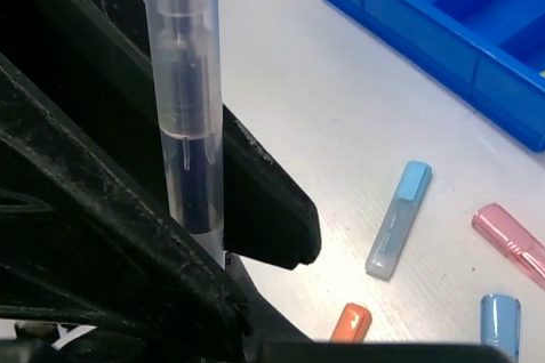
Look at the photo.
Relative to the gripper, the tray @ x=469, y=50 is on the right.
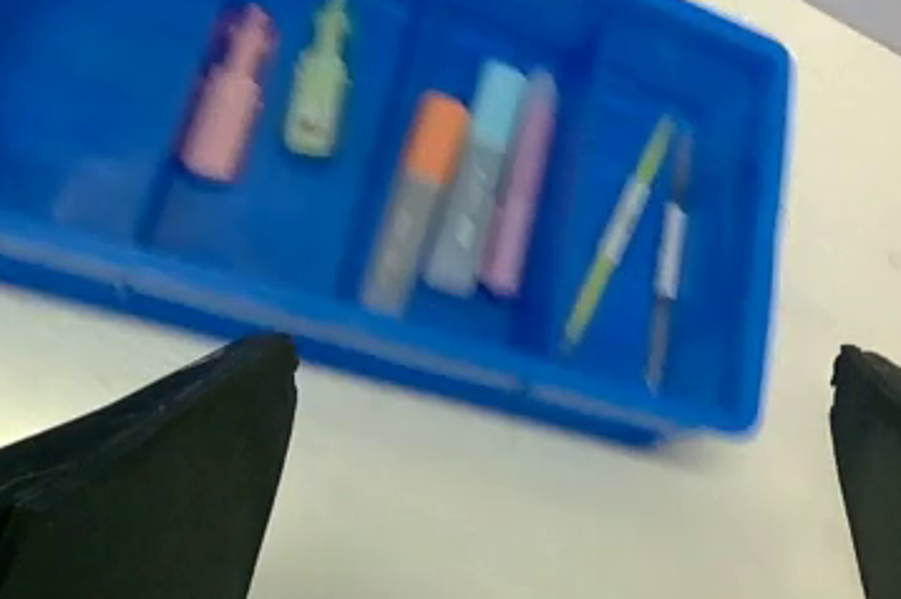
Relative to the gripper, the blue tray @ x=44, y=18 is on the left.
